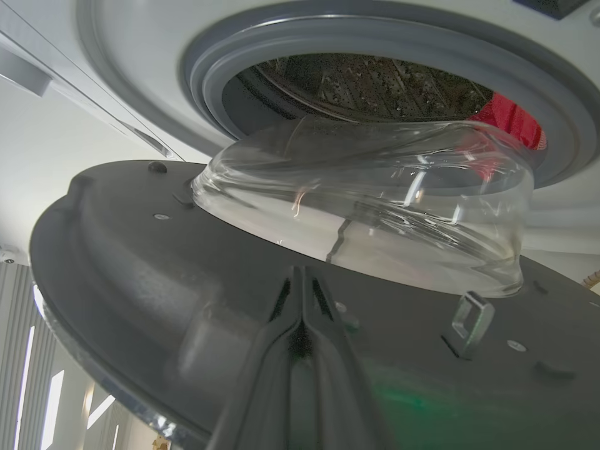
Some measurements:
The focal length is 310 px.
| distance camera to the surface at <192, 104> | 253 mm |
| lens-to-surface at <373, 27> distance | 118 mm |
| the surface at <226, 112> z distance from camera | 242 mm |
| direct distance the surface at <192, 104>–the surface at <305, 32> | 154 mm |
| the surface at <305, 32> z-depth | 131 mm |
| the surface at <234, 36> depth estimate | 145 mm |
